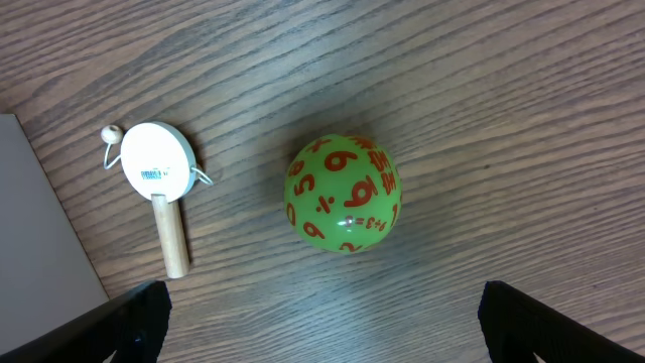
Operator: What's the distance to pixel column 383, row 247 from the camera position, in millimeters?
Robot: 229
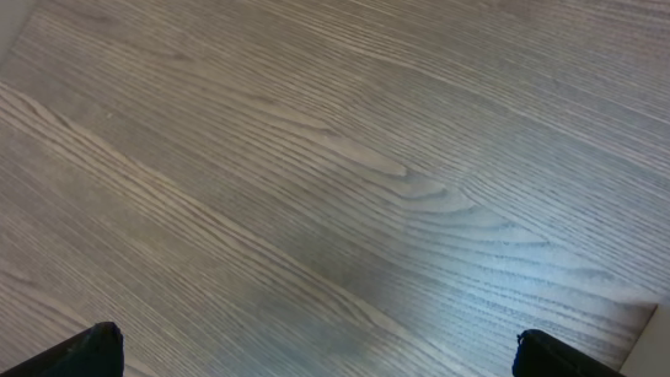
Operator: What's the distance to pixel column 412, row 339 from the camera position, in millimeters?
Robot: 340
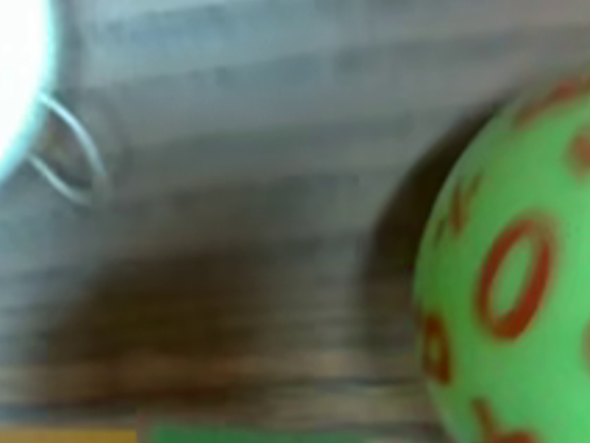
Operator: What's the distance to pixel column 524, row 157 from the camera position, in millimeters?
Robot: 112
